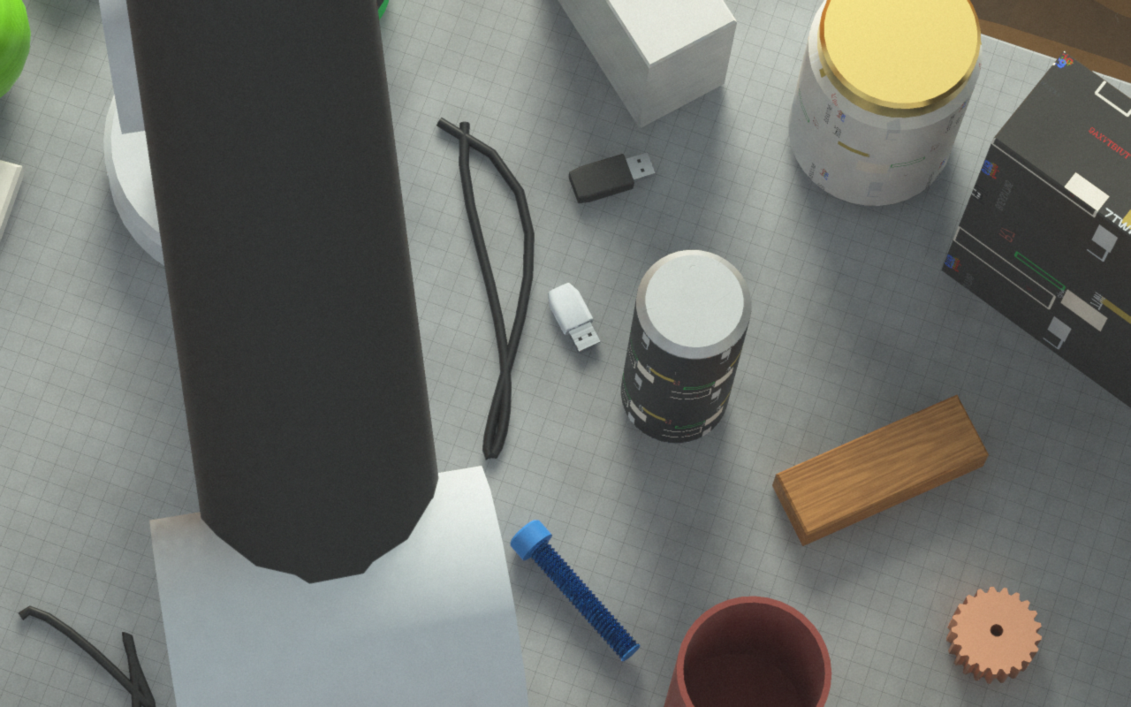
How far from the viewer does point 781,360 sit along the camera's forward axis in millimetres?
1803

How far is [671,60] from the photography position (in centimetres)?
177.6

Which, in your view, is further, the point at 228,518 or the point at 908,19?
the point at 908,19

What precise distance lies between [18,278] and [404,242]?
648 mm

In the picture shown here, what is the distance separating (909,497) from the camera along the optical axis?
177.8 centimetres

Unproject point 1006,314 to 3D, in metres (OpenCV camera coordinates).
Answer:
(0.219, -0.019, 1.810)

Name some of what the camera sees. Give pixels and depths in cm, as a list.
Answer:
- USB stick (610, 177): 182.1 cm
- can (685, 345): 166.1 cm

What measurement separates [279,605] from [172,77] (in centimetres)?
17.3

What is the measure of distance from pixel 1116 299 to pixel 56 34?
1.803 feet

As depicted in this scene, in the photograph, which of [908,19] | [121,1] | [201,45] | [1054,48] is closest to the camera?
[201,45]

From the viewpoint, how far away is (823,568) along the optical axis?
5.801 feet

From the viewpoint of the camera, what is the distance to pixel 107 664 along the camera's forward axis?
5.686 feet

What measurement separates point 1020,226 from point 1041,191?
4.8cm

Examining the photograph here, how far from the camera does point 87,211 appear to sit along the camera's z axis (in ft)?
5.95

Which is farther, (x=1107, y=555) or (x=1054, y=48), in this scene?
(x=1054, y=48)

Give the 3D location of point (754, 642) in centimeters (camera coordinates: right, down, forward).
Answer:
(8.9, 13.7, 172.7)

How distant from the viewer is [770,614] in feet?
5.50

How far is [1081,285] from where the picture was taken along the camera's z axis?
5.655ft
